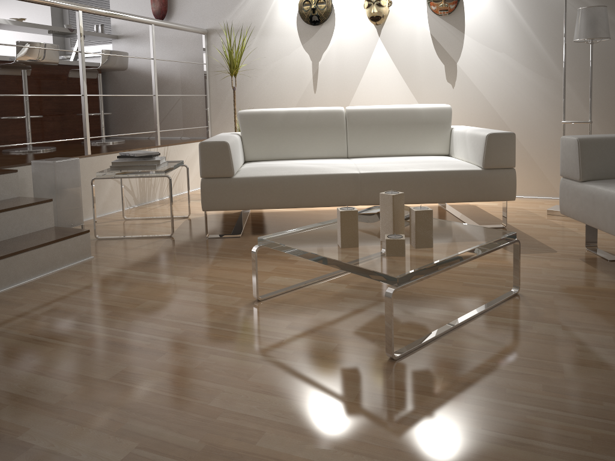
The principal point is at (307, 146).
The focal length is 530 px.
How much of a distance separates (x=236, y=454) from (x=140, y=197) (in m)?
3.22

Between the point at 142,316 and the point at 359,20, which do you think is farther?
the point at 359,20

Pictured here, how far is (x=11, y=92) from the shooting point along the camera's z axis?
14.9ft

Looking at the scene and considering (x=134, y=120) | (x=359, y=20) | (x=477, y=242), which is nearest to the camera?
(x=477, y=242)

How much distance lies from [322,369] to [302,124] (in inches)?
84.9

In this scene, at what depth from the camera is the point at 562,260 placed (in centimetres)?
247

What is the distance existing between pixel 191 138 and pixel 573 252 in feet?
11.9

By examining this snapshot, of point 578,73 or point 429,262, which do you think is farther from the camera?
point 578,73

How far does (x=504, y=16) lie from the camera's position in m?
3.97

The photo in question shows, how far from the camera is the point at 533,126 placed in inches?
156

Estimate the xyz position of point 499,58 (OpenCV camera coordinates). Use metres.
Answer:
(1.46, -0.67, 4.01)

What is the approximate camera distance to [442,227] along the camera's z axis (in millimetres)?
2153

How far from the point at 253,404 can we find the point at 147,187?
3.12 metres

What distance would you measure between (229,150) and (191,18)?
2.61 metres

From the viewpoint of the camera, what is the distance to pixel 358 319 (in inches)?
73.7

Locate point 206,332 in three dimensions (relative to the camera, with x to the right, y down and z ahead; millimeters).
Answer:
(-344, 638, 1798)

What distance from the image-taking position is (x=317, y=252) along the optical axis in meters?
1.84

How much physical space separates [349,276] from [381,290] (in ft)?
0.71

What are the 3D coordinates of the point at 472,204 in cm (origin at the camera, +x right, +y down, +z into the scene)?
(120, 42, 381)

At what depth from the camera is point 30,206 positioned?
106 inches

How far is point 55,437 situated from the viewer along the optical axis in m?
1.25

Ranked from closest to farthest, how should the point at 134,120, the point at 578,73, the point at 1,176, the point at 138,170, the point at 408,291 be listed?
the point at 408,291 → the point at 1,176 → the point at 138,170 → the point at 578,73 → the point at 134,120

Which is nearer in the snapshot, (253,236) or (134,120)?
(253,236)
